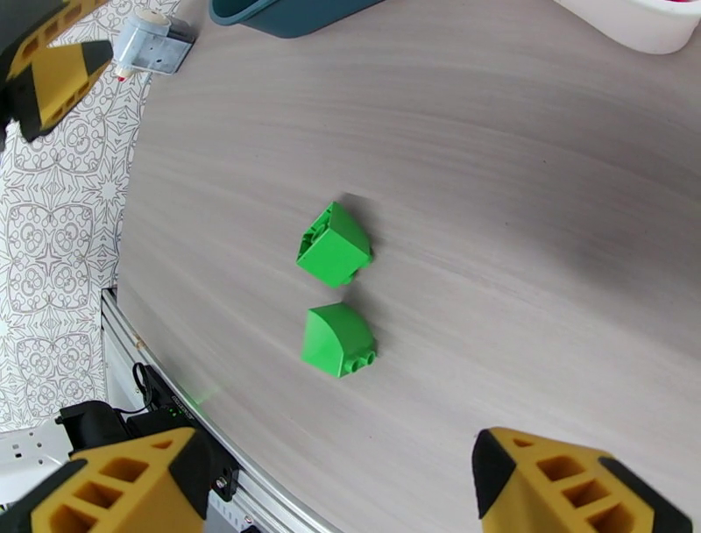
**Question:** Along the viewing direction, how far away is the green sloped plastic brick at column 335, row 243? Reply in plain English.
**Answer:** It's 19.7 cm away.

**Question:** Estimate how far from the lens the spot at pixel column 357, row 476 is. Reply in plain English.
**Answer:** The spot at pixel column 357, row 476 sits about 23.0 cm away.

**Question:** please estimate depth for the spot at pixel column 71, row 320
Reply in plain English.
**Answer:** Roughly 49.8 cm.

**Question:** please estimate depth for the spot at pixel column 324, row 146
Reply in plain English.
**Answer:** The camera is 23.1 cm from the spot at pixel column 324, row 146.

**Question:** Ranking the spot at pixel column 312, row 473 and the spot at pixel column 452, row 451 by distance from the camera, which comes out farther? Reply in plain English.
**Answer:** The spot at pixel column 312, row 473 lies farther out.

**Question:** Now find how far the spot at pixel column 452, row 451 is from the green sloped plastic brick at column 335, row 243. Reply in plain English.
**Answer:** Looks like 13.7 cm.

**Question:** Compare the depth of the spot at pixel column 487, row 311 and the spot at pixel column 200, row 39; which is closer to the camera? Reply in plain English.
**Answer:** The spot at pixel column 487, row 311 is closer.

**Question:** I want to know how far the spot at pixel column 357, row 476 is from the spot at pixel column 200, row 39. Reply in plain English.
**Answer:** My estimate is 45.1 cm.

